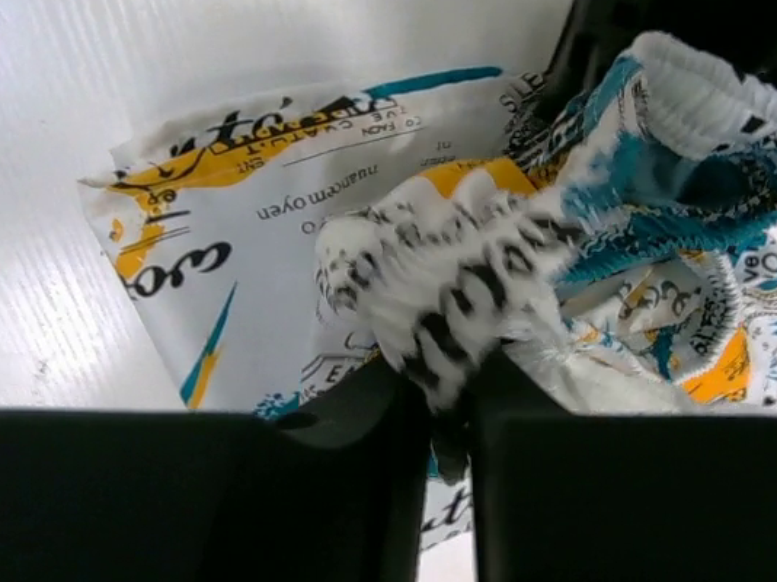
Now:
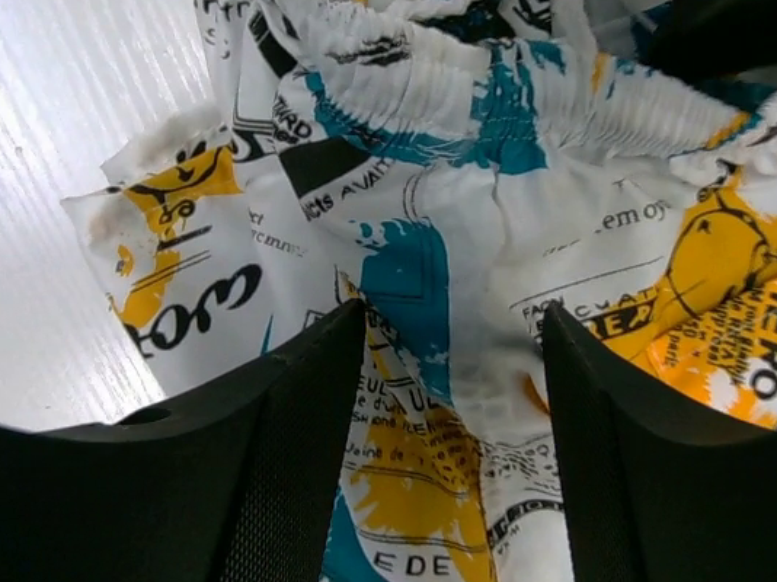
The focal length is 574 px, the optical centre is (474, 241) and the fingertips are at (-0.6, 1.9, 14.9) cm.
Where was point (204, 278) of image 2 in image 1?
[181, 248]
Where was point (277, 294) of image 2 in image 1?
[243, 266]
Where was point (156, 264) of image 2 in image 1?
[142, 234]
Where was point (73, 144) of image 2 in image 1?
[87, 129]
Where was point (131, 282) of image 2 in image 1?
[120, 247]
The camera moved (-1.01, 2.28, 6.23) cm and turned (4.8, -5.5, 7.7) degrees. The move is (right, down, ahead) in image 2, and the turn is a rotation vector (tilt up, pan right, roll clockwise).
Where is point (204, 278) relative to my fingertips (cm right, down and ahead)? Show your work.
Match in image 1: (181, 248)
Lens distortion: small
Corrected for the turn = (181, 248) rotated by (-4.8, 5.5, -7.7) degrees = (252, 329)
Parallax in y = 329 − 278 = 51 px
Pixels from centre = 329 − 241 = 88 px
Depth = (focal length × move down − pixels from centre × move ahead) / parallax = (574 × 2.28 − 88 × 6.23) / 51 = (1308.72 − 548.24) / 51 = 760.48 / 51 = 14.9 cm
Right of the camera = (x − centre x) × depth / focal length = (204 − 474) × 14.9 / 574 = -7.0 cm
Down from the camera = (y − centre y) × depth / focal length = (278 − 241) × 14.9 / 574 = 1.0 cm
Offset = (right, down, depth) − fingertips = (-7.0, 1.0, 14.9) − (-0.6, 1.9, 14.9) = (-6.4, -0.9, 0.0) cm
Is that point where the fingertips would close? no
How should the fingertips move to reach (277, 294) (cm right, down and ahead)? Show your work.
Match in image 1: (243, 266)
Lens distortion: small
Corrected for the turn = (243, 266) rotated by (-4.8, 5.5, -7.7) degrees = (311, 339)
Parallax in y = 339 − 294 = 45 px
Pixels from centre = 339 − 241 = 98 px
Depth = (focal length × move down − pixels from centre × move ahead) / parallax = (574 × 2.28 − 98 × 6.23) / 45 = (1308.72 − 610.54) / 45 = 698.18 / 45 = 15.5 cm
Right of the camera = (x − centre x) × depth / focal length = (277 − 474) × 15.5 / 574 = -5.3 cm
Down from the camera = (y − centre y) × depth / focal length = (294 − 241) × 15.5 / 574 = 1.4 cm
Offset = (right, down, depth) − fingertips = (-5.3, 1.4, 15.5) − (-0.6, 1.9, 14.9) = (-4.7, -0.5, 0.6) cm
Is that point where the fingertips would close? maybe
